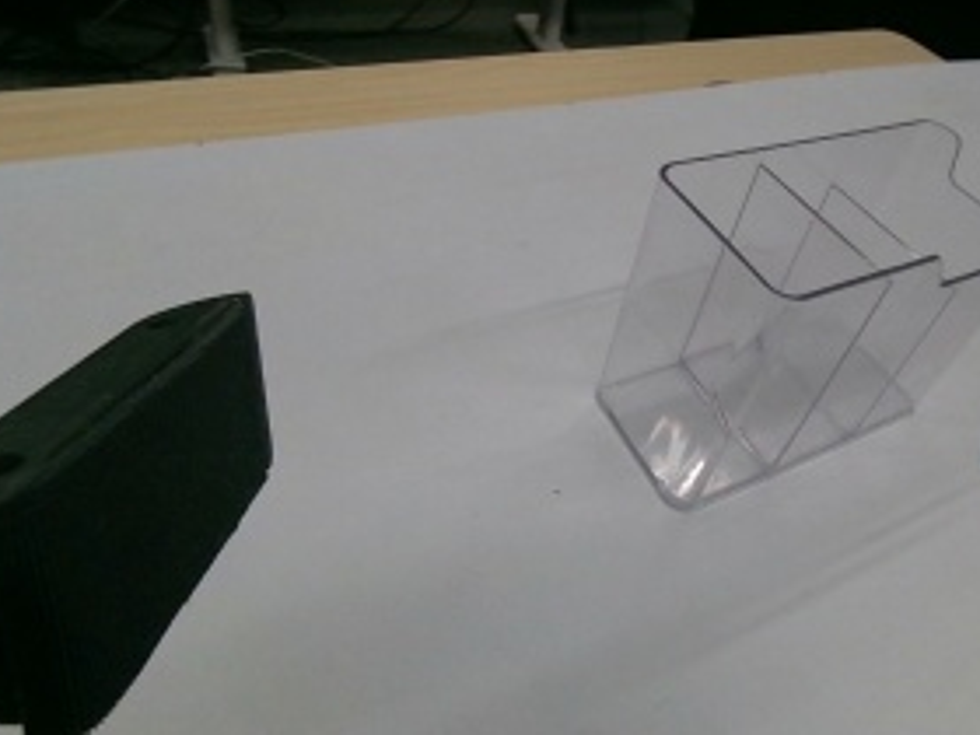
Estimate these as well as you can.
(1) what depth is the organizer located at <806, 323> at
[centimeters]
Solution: 20.3
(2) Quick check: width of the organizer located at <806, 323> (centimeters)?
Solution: 15.1
